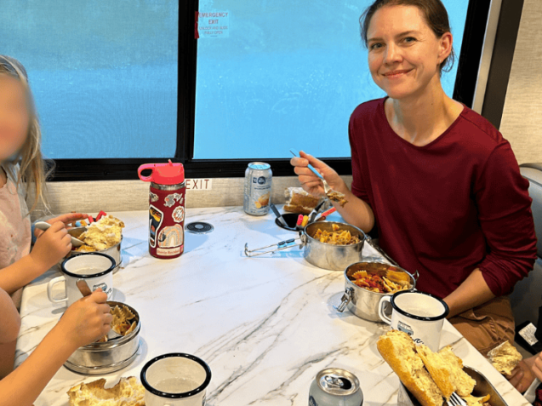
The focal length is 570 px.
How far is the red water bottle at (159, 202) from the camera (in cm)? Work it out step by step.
Edges: (159, 163), (173, 257)
Physical size ≈ 24.0 cm
Size in pixels = √((173 − 159)² + (257 − 163)²) = 95 px
Depth = focal length × physical size / size in pixels = 570 × 24.0 / 95 = 144.0 cm
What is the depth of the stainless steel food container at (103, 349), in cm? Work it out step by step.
Edges: (131, 306), (85, 373)
Physical size ≈ 14.6 cm
Size in pixels = √((131 − 85)² + (373 − 306)²) = 81 px
Depth = focal length × physical size / size in pixels = 570 × 14.6 / 81 = 102.7 cm
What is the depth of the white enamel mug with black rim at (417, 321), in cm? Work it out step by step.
Edges: (379, 299), (441, 332)
Physical size ≈ 13.1 cm
Size in pixels = √((441 − 379)² + (332 − 299)²) = 70 px
Depth = focal length × physical size / size in pixels = 570 × 13.1 / 70 = 106.7 cm
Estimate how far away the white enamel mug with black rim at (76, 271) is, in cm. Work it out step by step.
Edges: (48, 284), (112, 283)
Physical size ≈ 13.3 cm
Size in pixels = √((112 − 48)² + (284 − 283)²) = 64 px
Depth = focal length × physical size / size in pixels = 570 × 13.3 / 64 = 118.5 cm
